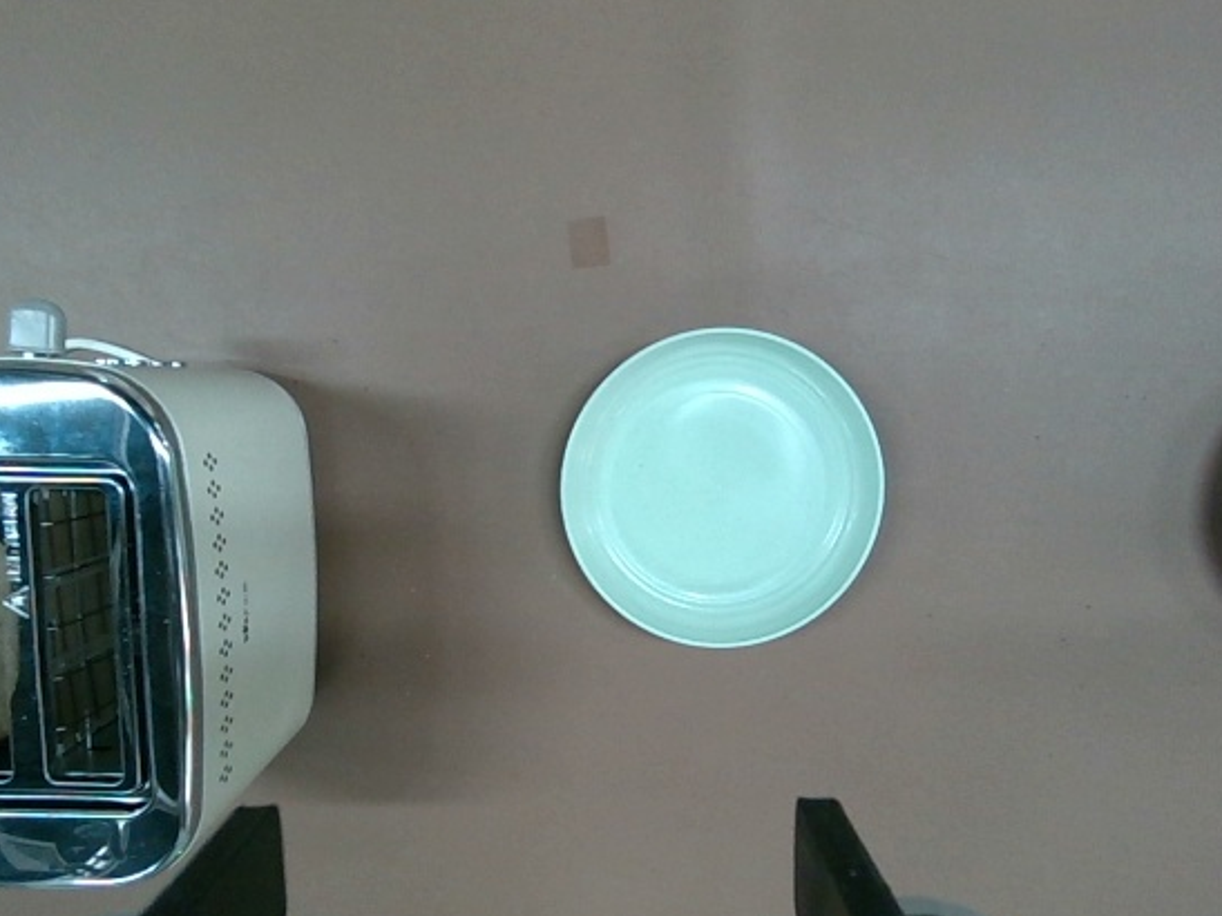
1. In this image, is the mint-green plate narrower than 40 cm?
Yes.
2. depth of the toaster
Answer in centimetres. Number only.
37.9
3. How distant is the toaster at (137, 483) from the mint-green plate at (722, 468) (centimetres)? Number only.
32.8
